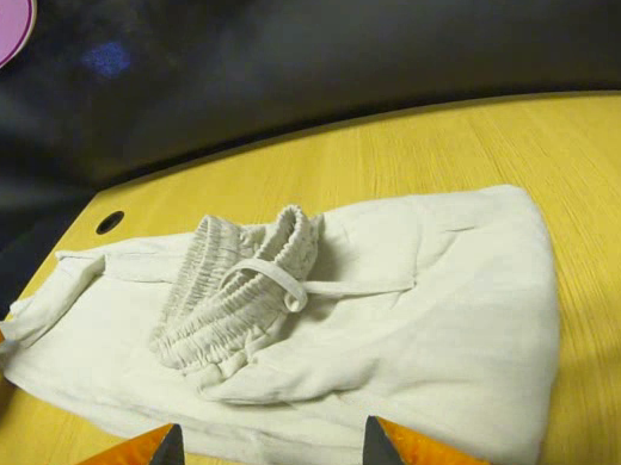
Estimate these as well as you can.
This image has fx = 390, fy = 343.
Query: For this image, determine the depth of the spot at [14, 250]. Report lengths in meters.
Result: 0.626 m.
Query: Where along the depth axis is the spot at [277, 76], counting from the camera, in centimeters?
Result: 45.9 cm.
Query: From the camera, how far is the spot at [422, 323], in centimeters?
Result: 20.0 cm.
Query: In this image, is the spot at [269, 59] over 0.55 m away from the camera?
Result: No.
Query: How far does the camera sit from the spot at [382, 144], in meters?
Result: 0.454 m.
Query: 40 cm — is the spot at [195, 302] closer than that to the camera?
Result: Yes.
